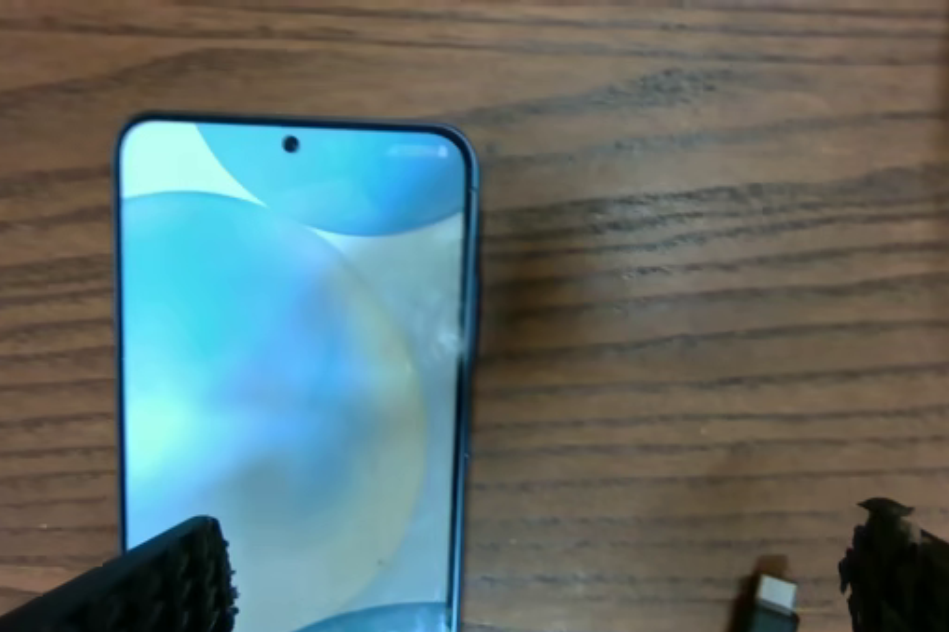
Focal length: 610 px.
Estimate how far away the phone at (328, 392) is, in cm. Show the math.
Physical size ~ 7.4 cm
Edge pixels: (120, 392), (468, 392)
Size in the image = 468 - 120 = 348 px
Distance from the camera = focal length * physical size / size in the image = 610 * 7.4 / 348 = 13.0 cm
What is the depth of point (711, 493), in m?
0.136
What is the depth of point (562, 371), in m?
0.134
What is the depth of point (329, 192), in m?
0.122
